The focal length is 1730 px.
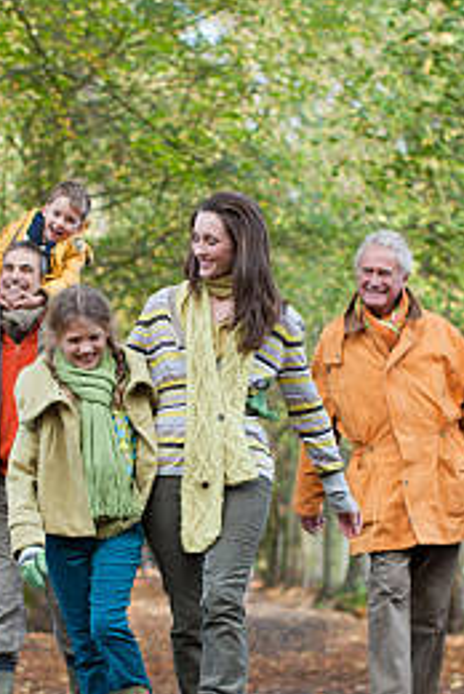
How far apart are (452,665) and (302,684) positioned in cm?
228

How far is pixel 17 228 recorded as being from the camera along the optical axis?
28.1ft

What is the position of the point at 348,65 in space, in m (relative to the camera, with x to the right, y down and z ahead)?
(1.46, -3.53, 21.80)

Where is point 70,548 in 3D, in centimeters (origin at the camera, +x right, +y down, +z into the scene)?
(-64, 80, 686)

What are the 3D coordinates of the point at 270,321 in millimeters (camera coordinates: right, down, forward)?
(154, -100, 6866)

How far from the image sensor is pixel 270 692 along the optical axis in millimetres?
14208

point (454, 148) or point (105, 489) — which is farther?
point (454, 148)

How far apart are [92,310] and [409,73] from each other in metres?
13.1

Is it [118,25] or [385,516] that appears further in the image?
[118,25]

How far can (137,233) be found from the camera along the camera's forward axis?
64.1 feet

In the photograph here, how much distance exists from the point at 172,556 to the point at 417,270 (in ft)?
43.2

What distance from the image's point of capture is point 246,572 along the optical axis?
6668mm

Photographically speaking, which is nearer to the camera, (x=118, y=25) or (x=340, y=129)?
(x=118, y=25)

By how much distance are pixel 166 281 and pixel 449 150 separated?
348 centimetres

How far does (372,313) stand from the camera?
8355 mm

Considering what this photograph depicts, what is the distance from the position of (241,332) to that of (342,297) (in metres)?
14.7

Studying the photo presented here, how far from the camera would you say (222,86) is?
18.4m

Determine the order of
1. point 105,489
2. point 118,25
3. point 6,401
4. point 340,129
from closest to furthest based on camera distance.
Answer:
point 105,489
point 6,401
point 118,25
point 340,129

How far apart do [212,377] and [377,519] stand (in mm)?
1573

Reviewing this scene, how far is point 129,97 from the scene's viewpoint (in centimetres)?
1757

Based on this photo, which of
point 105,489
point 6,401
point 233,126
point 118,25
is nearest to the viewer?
point 105,489

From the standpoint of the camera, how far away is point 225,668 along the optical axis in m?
6.57

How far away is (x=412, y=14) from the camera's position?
22.0 metres
